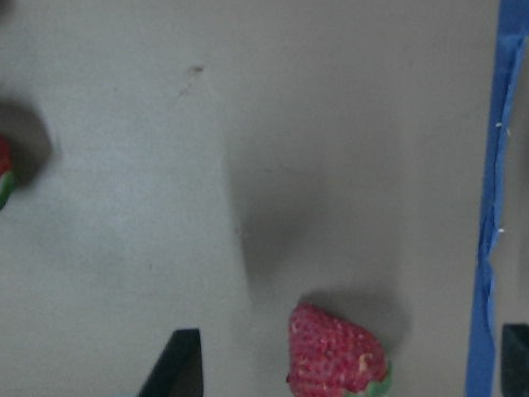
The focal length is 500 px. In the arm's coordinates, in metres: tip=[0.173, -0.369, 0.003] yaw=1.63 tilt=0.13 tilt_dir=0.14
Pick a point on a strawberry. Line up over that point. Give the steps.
Strawberry: at (338, 364)
Going straight down, the gripper lands at: (348, 339)
Gap right in the picture ≈ -0.004 m
Gap up in the picture ≈ -0.003 m
Picture right, in the arm's axes = (cos(yaw), sin(yaw)) = (cos(1.63), sin(1.63)) = (-0.059, 0.998)
Picture up, in the arm's axes = (-sin(yaw), cos(yaw)) = (-0.998, -0.059)
Move = gap right × picture right + gap up × picture up = -0.004 × (-0.059, 0.998) + (-0.003) × (-0.998, -0.059) = (0.003, -0.004) m
Goal = tip + move = (0.173, -0.369) + (0.003, -0.004) = (0.176, -0.373) m
Distance to move = √(0.003² + (-0.004)²) = 0.005 m
Lined up already (within 0.02 m)? 0.005 < 0.02, so yes
